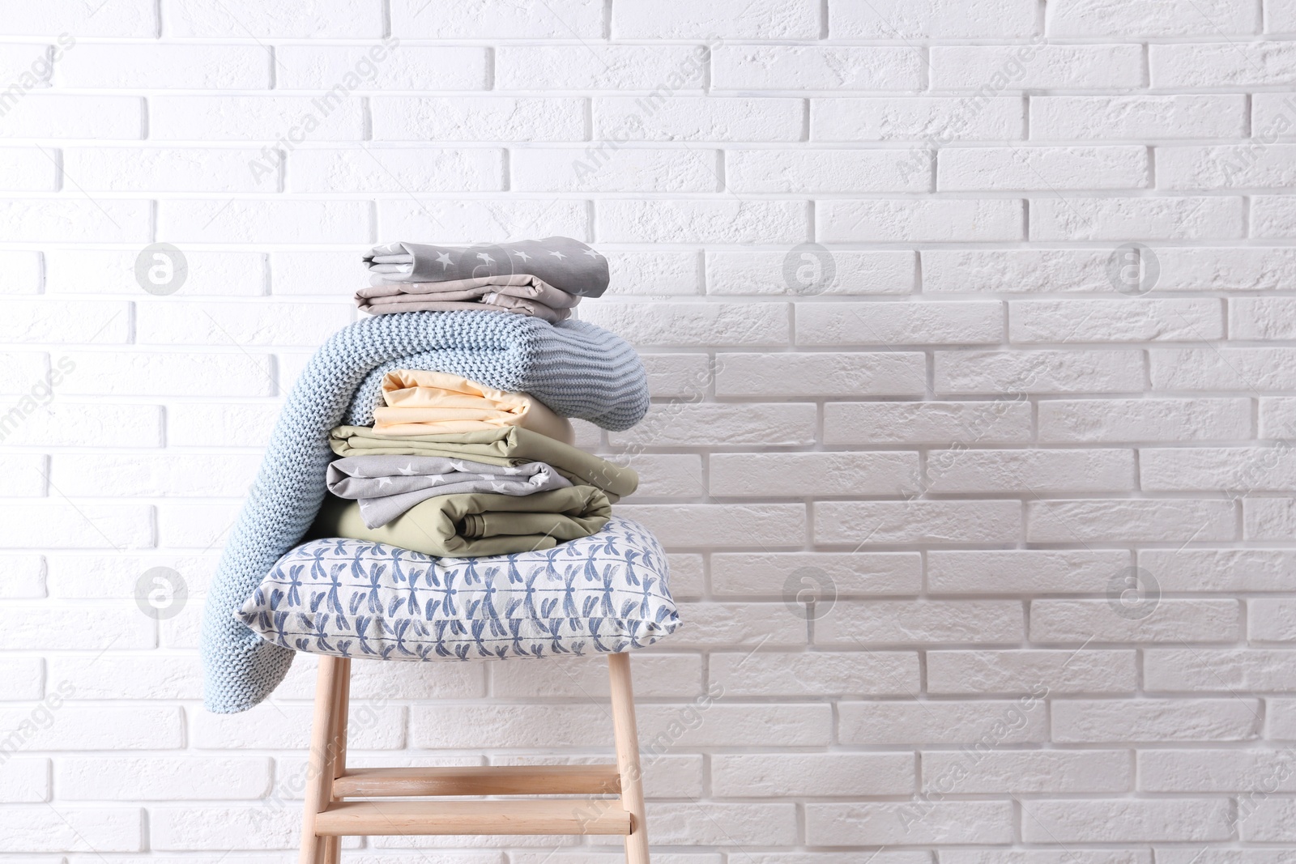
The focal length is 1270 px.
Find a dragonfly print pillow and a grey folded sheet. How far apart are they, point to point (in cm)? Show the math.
Dragonfly print pillow: pixel (466, 598), depth: about 104.0 cm
Grey folded sheet: pixel (428, 482), depth: about 107.4 cm
Offset across the image: about 10.1 cm
Depth offset = 107.4 - 104.0 = 3.4 cm
Total distance = sqrt(offset across the image^2 + depth offset^2) = sqrt(10.1^2 + 3.4^2) = 10.7 cm
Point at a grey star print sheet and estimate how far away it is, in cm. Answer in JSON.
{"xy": [494, 261], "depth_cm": 112.3}
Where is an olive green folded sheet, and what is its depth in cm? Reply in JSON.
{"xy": [492, 453], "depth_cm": 106.7}
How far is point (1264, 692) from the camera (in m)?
1.520
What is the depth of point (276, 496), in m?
1.109
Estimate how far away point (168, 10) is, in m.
1.475
